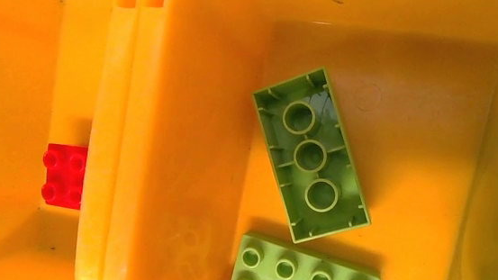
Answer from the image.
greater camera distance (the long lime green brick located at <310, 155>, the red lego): the red lego
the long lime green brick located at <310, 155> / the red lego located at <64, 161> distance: 12.3 cm
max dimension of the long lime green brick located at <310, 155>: 6.2 cm
